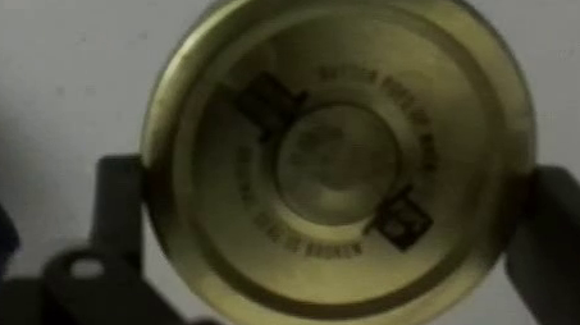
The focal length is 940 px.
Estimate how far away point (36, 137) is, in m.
0.232
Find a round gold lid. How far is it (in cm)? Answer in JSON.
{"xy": [336, 154], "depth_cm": 15.5}
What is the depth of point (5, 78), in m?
0.228
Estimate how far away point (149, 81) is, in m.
0.228
